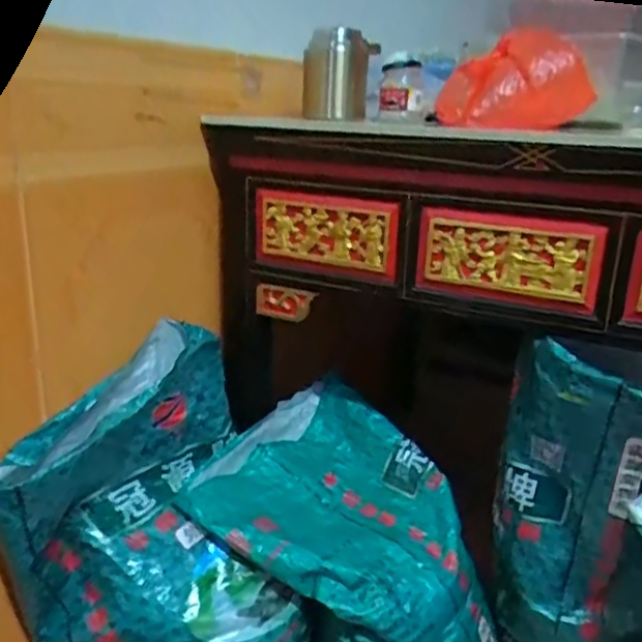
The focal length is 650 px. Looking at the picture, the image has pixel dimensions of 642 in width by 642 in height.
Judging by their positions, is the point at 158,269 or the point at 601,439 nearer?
the point at 601,439

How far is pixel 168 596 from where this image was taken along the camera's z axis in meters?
0.927

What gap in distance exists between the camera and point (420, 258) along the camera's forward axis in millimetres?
948

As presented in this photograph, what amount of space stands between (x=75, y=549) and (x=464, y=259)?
697 mm

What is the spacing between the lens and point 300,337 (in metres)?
1.231

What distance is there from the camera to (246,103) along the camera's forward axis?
3.966 feet

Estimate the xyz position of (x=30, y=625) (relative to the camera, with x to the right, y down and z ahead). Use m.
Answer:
(-0.400, 0.420, 0.890)

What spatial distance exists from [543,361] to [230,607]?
569 mm

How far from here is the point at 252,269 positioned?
1.132m

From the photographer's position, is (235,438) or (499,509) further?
(235,438)

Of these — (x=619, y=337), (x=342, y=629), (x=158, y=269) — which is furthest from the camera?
(x=158, y=269)

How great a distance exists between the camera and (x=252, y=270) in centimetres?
113.4

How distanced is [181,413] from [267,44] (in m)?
0.848

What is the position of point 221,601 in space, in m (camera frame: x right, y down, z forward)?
(-0.146, 0.410, 0.946)

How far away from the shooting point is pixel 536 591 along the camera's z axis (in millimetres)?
960

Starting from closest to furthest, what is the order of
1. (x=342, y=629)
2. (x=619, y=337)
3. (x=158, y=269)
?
(x=619, y=337) < (x=342, y=629) < (x=158, y=269)

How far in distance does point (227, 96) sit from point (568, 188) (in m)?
0.687

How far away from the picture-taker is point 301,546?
0.962 meters

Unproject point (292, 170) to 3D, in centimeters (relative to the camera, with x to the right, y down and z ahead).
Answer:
(-4.4, -23.2, 99.6)

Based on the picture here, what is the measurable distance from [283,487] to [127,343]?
352mm

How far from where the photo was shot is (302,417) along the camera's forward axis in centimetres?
123.9

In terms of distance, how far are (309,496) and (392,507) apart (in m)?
0.143

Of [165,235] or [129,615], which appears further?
[165,235]
